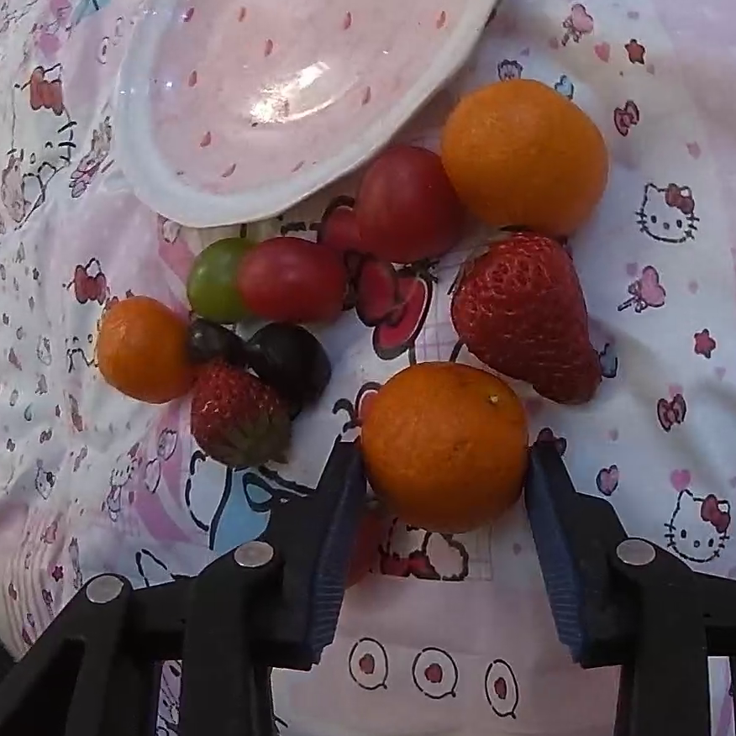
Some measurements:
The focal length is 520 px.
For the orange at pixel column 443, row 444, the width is 3.8 cm.
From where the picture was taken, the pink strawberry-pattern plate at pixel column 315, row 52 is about 18.7 cm away.
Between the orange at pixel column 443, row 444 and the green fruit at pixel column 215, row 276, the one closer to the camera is the orange.
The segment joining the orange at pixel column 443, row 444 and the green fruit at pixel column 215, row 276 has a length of 11.1 cm.
